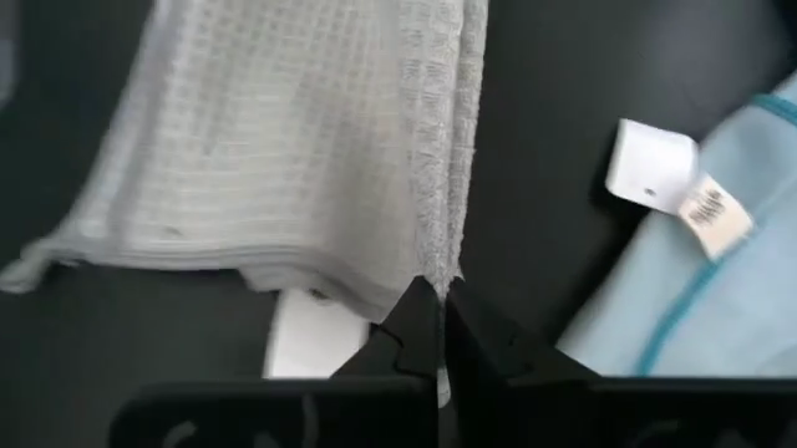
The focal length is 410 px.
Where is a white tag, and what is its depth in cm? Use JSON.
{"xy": [712, 212], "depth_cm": 17.7}
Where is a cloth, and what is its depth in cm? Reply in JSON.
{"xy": [688, 316], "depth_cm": 18.1}
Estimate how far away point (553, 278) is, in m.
0.187
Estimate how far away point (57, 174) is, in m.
0.163
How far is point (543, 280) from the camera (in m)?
0.186
